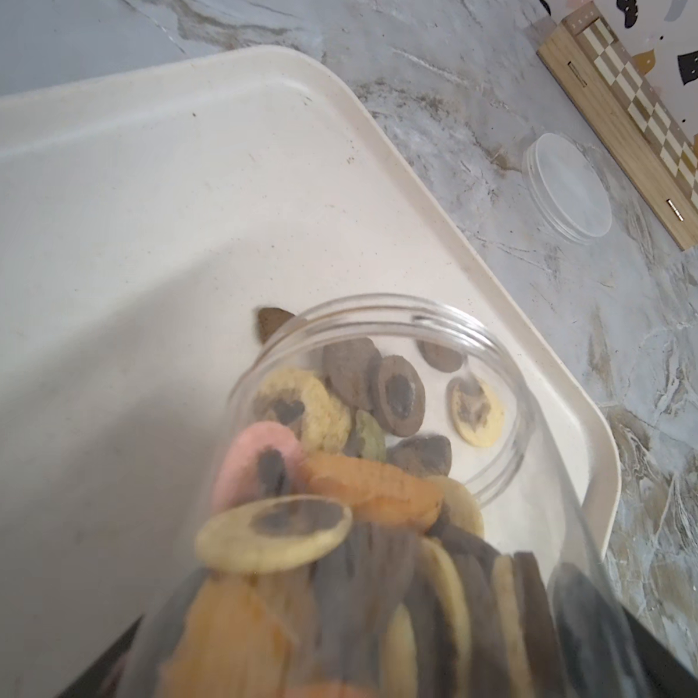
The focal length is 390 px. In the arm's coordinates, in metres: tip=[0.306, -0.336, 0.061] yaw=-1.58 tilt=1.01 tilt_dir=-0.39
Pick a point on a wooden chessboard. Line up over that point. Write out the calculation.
Wooden chessboard: pixel (584, 54)
Where the gripper would land: (325, 578)
Gap right in the picture ≈ 0.203 m
Gap up in the picture ≈ 0.388 m
Picture right, in the arm's axes = (cos(yaw), sin(yaw)) = (cos(-1.58), sin(-1.58)) = (-0.009, -1.000)
Picture up, in the arm's axes = (-sin(yaw), cos(yaw)) = (1.000, -0.009)
Move = gap right · picture right + gap up · picture up = 0.203 · (-0.009, -1.000) + 0.388 · (1.000, -0.009) = (0.386, -0.206) m
Goal = tip + move = (0.306, -0.336) + (0.386, -0.206) = (0.692, -0.542) m
Length of the move = √(0.386² + (-0.206)²) = 0.438 m
Lined up before the move (within 0.02 m)? 0.438 ≥ 0.02, so no
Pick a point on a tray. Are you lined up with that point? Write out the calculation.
Tray: pixel (76, 228)
Where the gripper would land: (325, 578)
Gap right in the picture ≈ -0.091 m
Gap up in the picture ≈ 0.092 m
Picture right, in the arm's axes = (cos(yaw), sin(yaw)) = (cos(-1.58), sin(-1.58)) = (-0.009, -1.000)
Picture up, in the arm's axes = (-sin(yaw), cos(yaw)) = (1.000, -0.009)
Move = gap right · picture right + gap up · picture up = -0.091 · (-0.009, -1.000) + 0.092 · (1.000, -0.009) = (0.093, 0.090) m
Goal = tip + move = (0.306, -0.336) + (0.093, 0.090) = (0.399, -0.246) m
Length of the move = √(0.093² + 0.090²) = 0.129 m
Lined up (within 0.02 m)? 0.129 ≥ 0.02, so no
